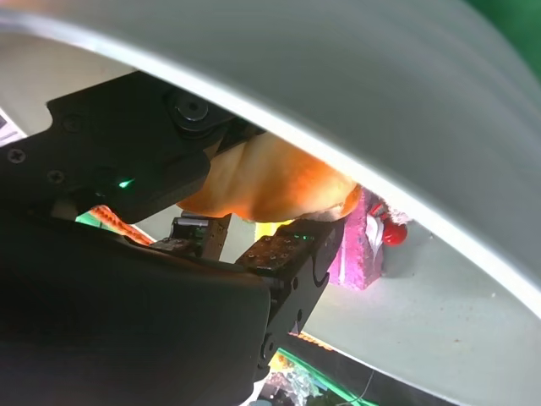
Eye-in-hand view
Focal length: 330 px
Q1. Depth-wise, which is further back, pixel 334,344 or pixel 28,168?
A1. Of pixel 334,344 and pixel 28,168, the more remote from the camera is pixel 334,344.

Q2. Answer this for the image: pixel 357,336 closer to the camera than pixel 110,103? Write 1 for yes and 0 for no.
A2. 0

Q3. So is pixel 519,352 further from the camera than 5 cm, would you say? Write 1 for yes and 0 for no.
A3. 1

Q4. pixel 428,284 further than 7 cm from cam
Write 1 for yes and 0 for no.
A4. 1

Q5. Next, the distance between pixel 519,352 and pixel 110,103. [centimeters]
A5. The distance from pixel 519,352 to pixel 110,103 is 17.0 cm.

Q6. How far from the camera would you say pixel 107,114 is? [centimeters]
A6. The distance from the camera to pixel 107,114 is 7.0 cm.

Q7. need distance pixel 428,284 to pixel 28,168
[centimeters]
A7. The real-world distance between pixel 428,284 and pixel 28,168 is approximately 17.9 cm.

